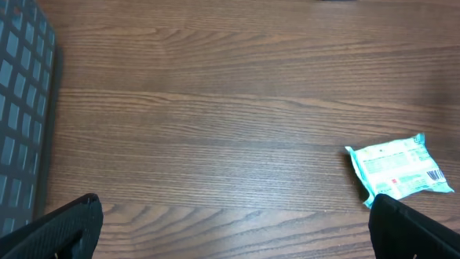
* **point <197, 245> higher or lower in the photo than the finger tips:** lower
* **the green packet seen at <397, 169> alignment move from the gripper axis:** right: 22 cm, down: 14 cm
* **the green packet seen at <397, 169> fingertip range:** 33 cm
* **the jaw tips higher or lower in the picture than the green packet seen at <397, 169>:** lower
